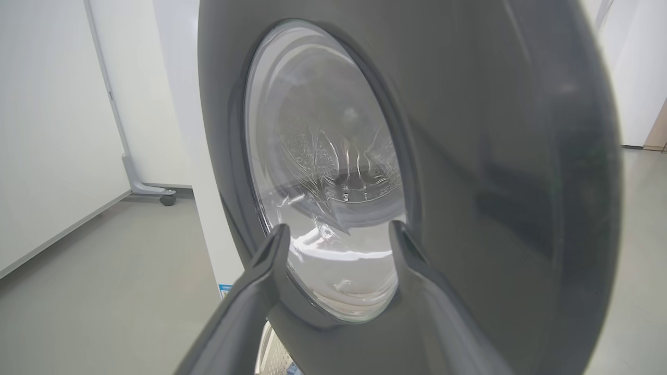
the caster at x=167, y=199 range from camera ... 43 in
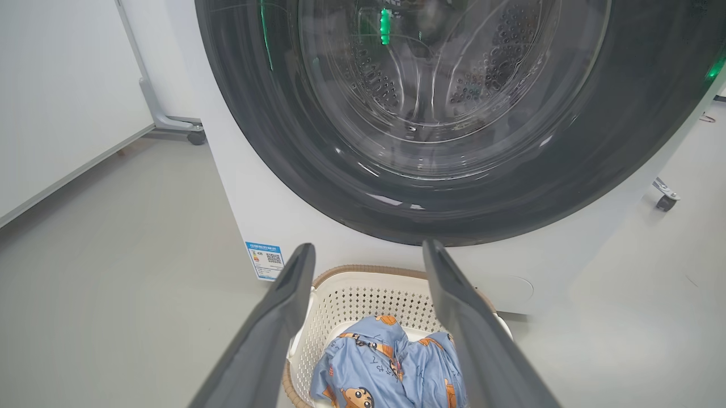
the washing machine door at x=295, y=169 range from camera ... 14 in
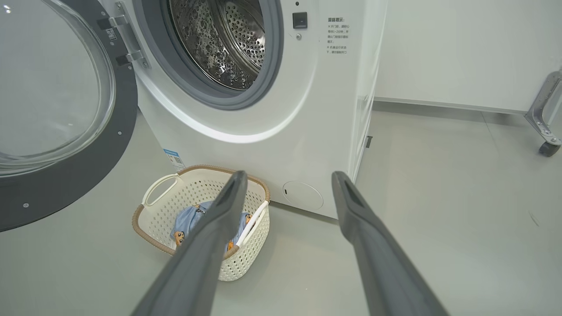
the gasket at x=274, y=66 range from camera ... 15 in
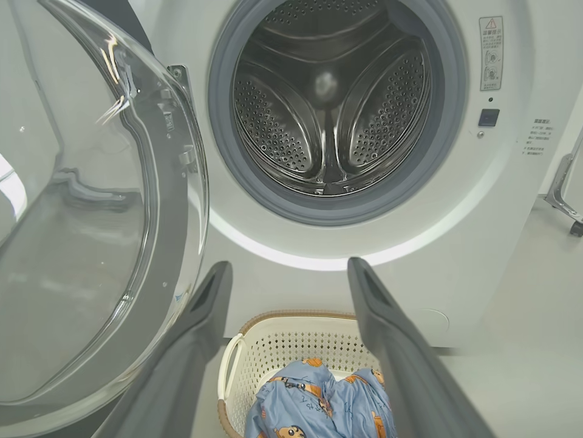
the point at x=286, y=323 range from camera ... 21 in
